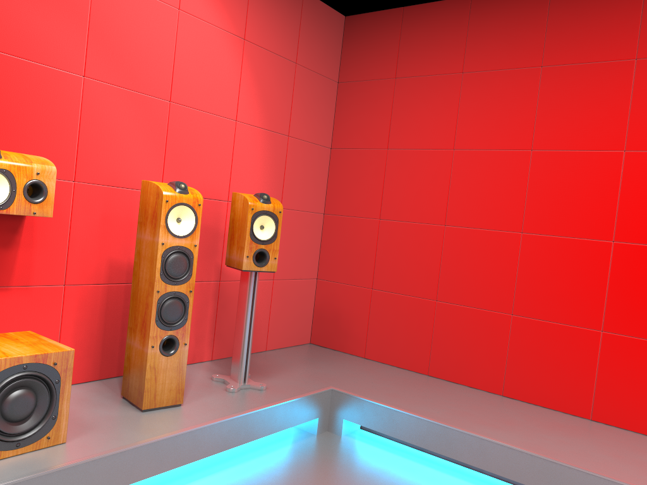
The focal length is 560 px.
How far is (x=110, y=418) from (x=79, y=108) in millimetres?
1431

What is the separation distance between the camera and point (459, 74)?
144 inches

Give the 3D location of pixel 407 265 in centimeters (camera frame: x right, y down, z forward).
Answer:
(57, 16, 383)

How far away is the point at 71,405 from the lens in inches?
98.5

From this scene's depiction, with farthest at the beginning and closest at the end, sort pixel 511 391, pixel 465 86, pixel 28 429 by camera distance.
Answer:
pixel 465 86, pixel 511 391, pixel 28 429

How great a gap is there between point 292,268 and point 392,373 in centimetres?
102

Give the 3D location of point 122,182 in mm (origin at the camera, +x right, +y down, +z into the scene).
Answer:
(-1033, -307, 2877)

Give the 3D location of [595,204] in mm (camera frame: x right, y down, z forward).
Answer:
(1525, -214, 3141)

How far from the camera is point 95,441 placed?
7.10 ft

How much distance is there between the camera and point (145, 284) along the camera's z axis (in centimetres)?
256

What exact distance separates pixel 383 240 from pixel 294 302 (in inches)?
31.2

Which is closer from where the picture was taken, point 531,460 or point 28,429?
point 28,429

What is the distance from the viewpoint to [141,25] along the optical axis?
2.87 m

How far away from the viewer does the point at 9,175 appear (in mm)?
2218

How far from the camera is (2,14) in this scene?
235cm

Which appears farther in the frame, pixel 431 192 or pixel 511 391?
pixel 431 192

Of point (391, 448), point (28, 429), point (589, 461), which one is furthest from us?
point (391, 448)

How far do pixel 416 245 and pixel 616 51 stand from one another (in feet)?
5.34

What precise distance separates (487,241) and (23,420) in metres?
2.66

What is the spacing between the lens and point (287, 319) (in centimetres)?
406

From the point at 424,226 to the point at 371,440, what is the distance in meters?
1.43

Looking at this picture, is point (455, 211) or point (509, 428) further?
point (455, 211)

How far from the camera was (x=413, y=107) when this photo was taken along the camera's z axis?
3.85 meters
